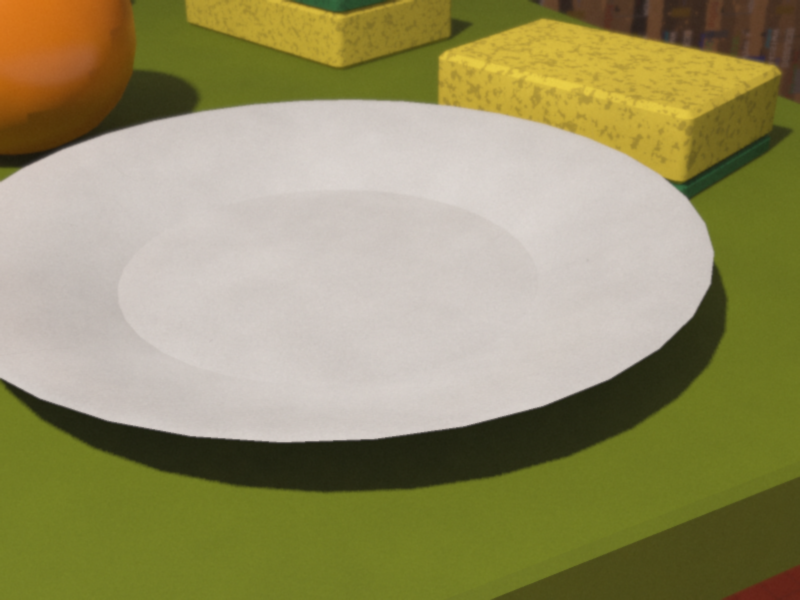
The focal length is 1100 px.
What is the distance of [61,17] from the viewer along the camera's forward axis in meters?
0.335

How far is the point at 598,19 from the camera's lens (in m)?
2.767

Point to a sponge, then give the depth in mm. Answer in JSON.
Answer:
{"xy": [622, 95], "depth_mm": 335}

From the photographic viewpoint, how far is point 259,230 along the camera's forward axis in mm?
311

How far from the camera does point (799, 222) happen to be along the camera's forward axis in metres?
0.324

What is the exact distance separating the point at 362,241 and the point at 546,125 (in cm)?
7.8

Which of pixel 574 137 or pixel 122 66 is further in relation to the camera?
pixel 122 66

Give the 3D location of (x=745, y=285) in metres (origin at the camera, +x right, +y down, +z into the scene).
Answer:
(0.091, -0.004, 0.289)

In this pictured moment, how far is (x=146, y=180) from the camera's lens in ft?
1.064

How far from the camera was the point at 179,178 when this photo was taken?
12.95 inches

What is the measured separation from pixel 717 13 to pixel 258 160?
2.676 m

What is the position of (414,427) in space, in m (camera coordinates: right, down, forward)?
(0.003, 0.023, 0.201)

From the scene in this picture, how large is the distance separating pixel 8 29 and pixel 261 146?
0.082 metres

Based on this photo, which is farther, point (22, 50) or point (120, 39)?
point (120, 39)

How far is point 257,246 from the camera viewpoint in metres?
0.302

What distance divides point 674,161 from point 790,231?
1.55 inches

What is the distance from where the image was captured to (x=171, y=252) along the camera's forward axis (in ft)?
0.979

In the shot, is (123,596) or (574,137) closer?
(123,596)
